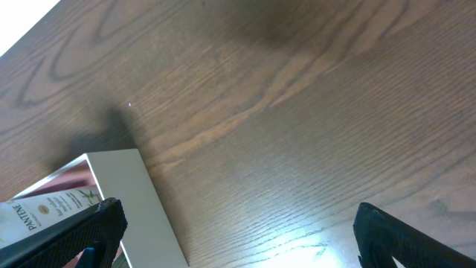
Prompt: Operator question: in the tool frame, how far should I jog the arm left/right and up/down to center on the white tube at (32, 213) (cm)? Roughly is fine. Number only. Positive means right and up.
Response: [-20, -10]

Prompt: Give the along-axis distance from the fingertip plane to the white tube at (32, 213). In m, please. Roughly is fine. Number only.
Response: 0.11

